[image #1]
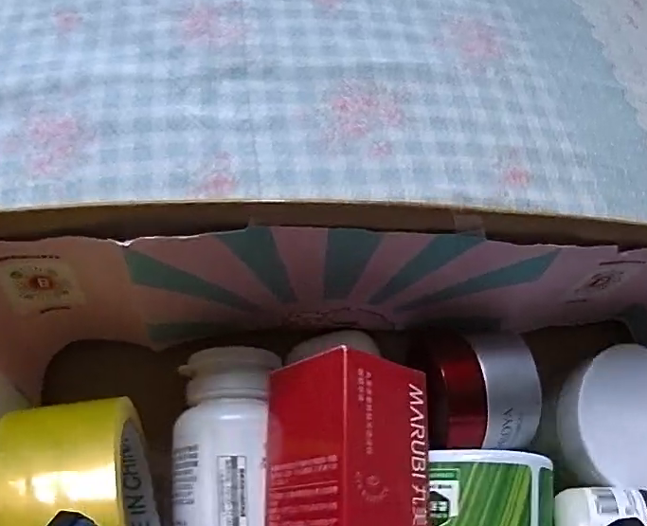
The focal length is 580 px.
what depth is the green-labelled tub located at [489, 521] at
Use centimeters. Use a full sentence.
Measured from the camera, the green-labelled tub located at [489, 521] is 17.5 centimetres away.
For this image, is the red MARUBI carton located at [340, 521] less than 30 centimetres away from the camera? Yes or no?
Yes
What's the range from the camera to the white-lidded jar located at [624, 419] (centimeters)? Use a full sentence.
The scene depth at the white-lidded jar located at [624, 419] is 22.1 centimetres.
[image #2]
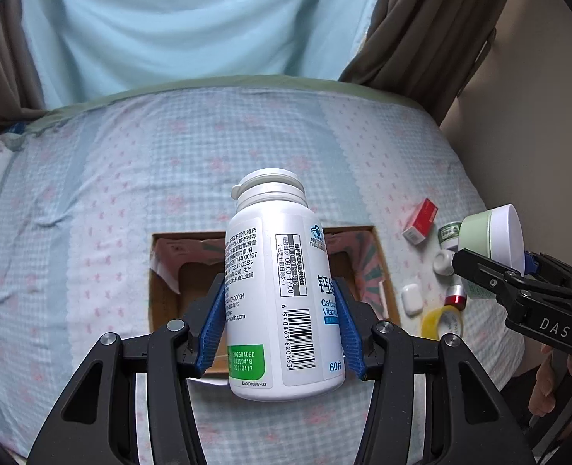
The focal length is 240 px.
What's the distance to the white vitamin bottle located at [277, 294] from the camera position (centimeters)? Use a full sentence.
The camera sees the white vitamin bottle located at [277, 294] at a depth of 8.6 centimetres.
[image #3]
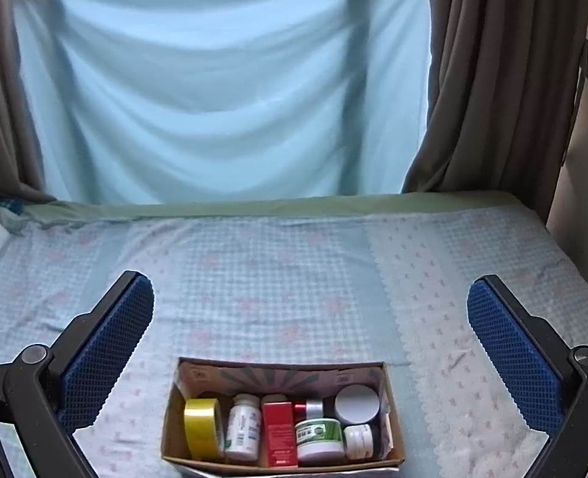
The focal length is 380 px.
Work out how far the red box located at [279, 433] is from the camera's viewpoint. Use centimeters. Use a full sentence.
The red box located at [279, 433] is at a depth of 49.9 centimetres.
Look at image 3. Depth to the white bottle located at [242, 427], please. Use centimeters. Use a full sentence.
The distance from the camera to the white bottle located at [242, 427] is 51.0 centimetres.
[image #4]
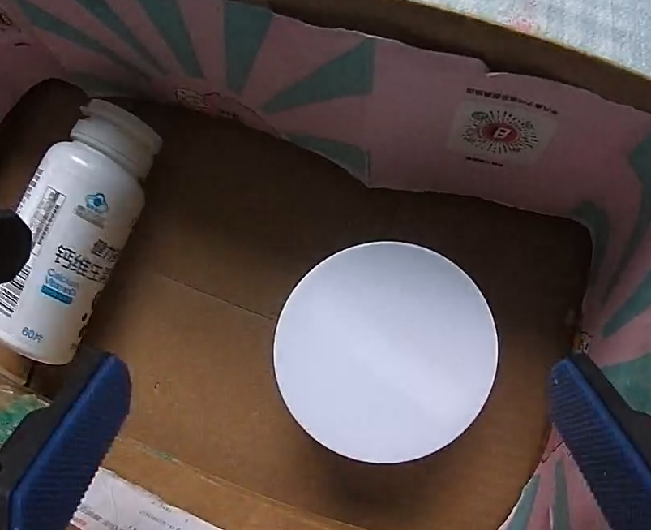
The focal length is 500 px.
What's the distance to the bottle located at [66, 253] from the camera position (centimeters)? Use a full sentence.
Looking through the camera, the bottle located at [66, 253] is about 17.1 centimetres away.
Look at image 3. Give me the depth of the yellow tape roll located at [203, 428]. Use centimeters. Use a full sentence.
The scene depth at the yellow tape roll located at [203, 428] is 46.4 centimetres.
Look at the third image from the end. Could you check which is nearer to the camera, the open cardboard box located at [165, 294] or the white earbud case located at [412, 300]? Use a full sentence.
Weighing the open cardboard box located at [165, 294] against the white earbud case located at [412, 300] for camera distance, the nearer is the open cardboard box.
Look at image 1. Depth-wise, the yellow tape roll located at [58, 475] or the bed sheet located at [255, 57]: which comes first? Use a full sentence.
Between the yellow tape roll located at [58, 475] and the bed sheet located at [255, 57], the one more in the foreground is the yellow tape roll.
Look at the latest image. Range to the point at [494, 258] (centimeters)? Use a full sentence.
Seen from the camera, the point at [494, 258] lies at a depth of 18.4 centimetres.
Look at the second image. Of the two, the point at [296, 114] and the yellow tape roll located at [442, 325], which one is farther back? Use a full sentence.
Measured from the camera, the farther of the point at [296, 114] and the yellow tape roll located at [442, 325] is the point at [296, 114].
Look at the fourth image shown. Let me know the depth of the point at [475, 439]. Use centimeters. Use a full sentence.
The range from the camera to the point at [475, 439] is 17.5 centimetres.
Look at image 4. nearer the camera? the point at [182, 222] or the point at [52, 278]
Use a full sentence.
Between the point at [182, 222] and the point at [52, 278], the lens is nearest to the point at [52, 278].
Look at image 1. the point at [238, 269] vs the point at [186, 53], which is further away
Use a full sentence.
Of the two, the point at [238, 269] and the point at [186, 53], the farther is the point at [186, 53].
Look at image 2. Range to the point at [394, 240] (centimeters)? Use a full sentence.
The z-distance from the camera to the point at [394, 240] is 45.9 centimetres.
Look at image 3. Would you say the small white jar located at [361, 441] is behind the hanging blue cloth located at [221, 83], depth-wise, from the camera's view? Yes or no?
No
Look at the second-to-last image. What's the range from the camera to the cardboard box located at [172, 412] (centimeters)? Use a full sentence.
Seen from the camera, the cardboard box located at [172, 412] lies at a depth of 48.7 centimetres.
